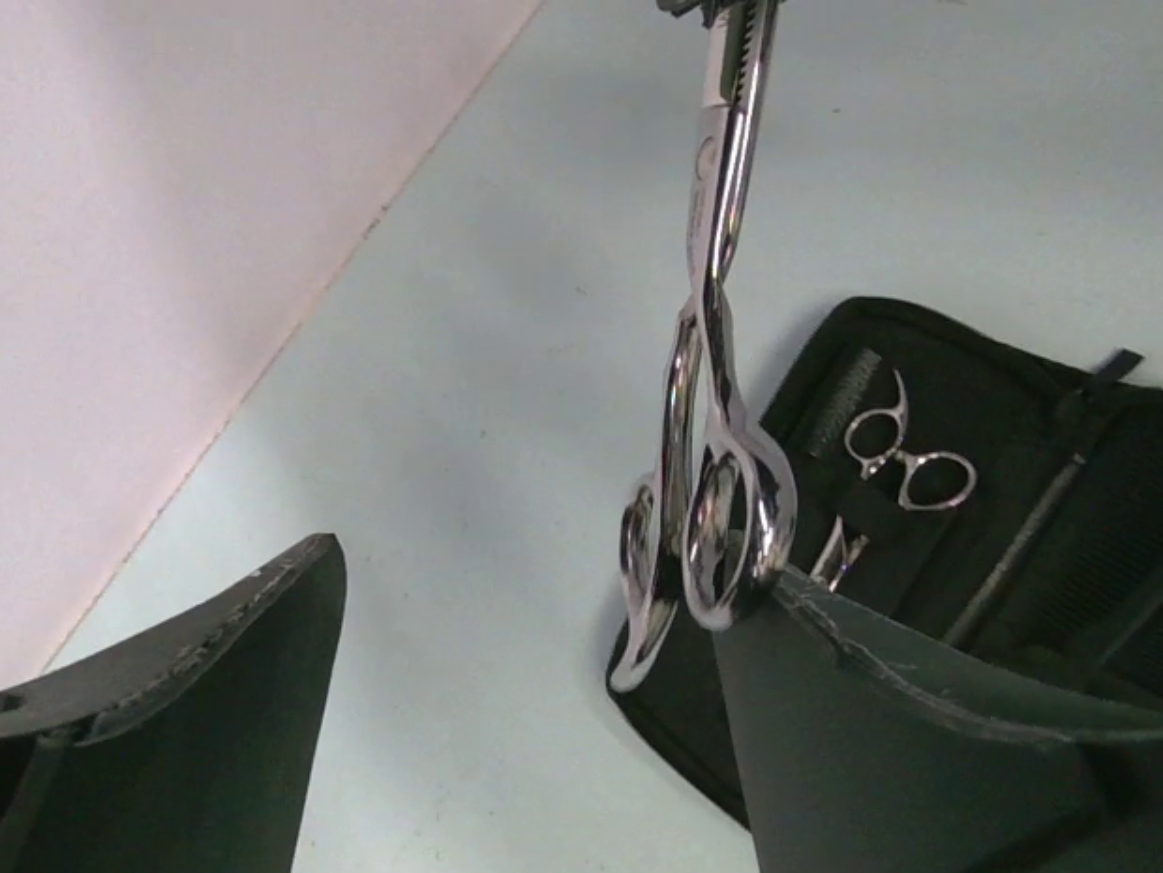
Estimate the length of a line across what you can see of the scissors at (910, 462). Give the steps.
Physical size ≈ 5.2 cm
Endpoints: (868, 410), (946, 508)
Apparent size = √((946 − 868)² + (508 − 410)²) = 125 px
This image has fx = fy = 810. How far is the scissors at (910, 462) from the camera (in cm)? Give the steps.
Distance = focal length × physical size ÷ apparent size = 810 × 5.2 ÷ 125 = 33.7 cm
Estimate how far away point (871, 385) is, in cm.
34.6
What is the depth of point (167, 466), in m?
0.70
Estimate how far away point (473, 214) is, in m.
0.59
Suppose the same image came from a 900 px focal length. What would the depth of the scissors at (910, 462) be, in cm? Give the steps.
Distance = focal length × physical size ÷ apparent size = 900 × 5.2 ÷ 125 = 37.4 cm
